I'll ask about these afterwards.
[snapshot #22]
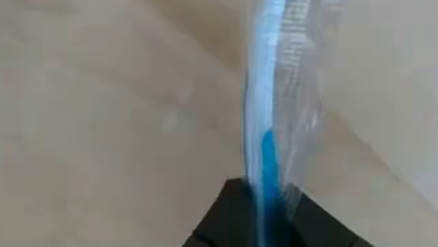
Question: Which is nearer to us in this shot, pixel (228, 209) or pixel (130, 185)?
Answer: Pixel (228, 209).

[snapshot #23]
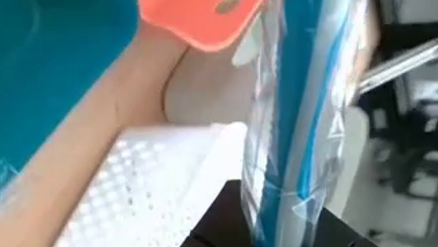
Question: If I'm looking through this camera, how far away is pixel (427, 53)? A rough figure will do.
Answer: 26 in.

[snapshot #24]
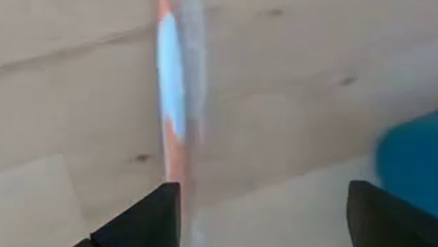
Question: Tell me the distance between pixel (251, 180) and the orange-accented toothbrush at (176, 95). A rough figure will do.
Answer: 2 in.

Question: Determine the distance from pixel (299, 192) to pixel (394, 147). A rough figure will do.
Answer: 2 in.

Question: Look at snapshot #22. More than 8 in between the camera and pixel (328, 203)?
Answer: No.

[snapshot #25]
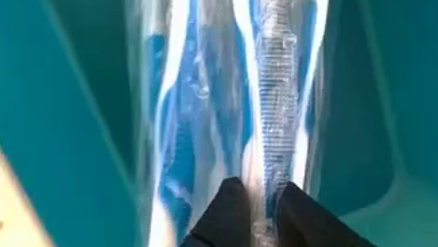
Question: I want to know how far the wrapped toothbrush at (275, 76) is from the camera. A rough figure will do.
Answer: 4 in.

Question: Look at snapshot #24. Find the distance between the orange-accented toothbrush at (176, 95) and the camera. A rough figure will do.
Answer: 8 in.

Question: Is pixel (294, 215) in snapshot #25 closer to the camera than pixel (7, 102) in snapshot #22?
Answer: Yes.

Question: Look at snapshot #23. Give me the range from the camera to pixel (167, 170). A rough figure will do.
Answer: 9 in.

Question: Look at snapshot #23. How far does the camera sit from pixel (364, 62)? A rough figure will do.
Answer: 26 in.

